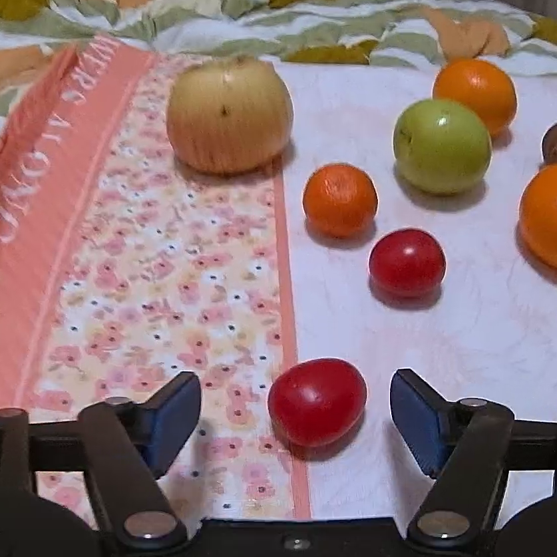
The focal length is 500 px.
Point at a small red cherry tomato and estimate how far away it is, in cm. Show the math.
Position in the image: (317, 401)
Opposite edges: (274, 423), (362, 379)
Span in pixels = sqrt((362 - 274)^2 + (423 - 379)^2) = 98 px
True span ≈ 3.4 cm
Distance from the camera = focal length * true span / span in pixels = 500 * 3.4 / 98 = 17.3 cm
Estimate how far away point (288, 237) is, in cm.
24.5
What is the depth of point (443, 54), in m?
0.844
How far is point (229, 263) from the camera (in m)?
0.231
